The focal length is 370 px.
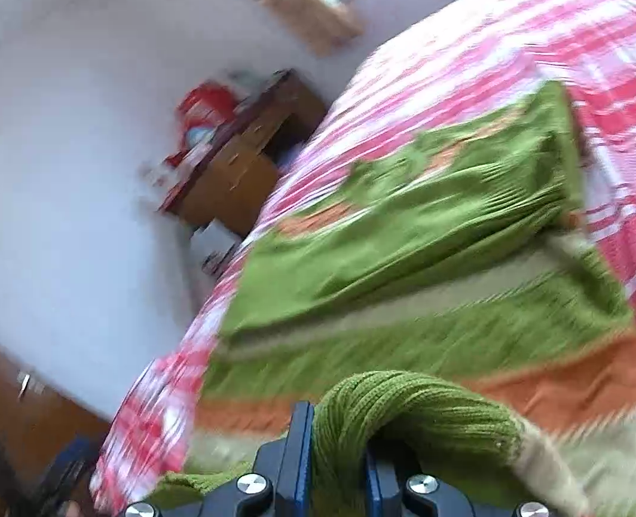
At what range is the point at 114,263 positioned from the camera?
179.1 centimetres

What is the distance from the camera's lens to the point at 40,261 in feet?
5.018

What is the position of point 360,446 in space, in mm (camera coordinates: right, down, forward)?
(11, 50, 88)

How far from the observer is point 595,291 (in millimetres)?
129

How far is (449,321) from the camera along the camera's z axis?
0.194 m

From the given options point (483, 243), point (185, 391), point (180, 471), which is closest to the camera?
point (483, 243)

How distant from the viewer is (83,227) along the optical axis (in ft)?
5.676

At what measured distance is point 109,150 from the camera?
192.6cm

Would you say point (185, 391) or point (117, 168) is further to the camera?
point (117, 168)

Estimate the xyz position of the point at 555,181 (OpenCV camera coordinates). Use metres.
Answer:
(0.137, -0.051, 0.180)

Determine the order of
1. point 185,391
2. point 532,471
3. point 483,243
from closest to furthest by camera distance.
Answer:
point 532,471 < point 483,243 < point 185,391

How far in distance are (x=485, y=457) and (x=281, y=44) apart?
258.0 cm

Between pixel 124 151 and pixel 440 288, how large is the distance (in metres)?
2.289

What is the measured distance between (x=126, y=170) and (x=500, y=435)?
231.6 cm

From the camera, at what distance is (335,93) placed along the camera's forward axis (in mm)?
2344

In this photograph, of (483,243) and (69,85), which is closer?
(483,243)

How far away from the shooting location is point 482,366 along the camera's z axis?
0.159m

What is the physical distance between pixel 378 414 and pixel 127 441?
0.629 m

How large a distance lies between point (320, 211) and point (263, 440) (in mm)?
286

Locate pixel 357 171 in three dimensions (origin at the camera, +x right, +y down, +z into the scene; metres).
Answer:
(0.047, -0.108, 0.443)

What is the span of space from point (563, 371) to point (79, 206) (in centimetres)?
219.2

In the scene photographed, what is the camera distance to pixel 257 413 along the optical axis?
0.957 ft

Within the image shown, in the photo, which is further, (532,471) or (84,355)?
(84,355)
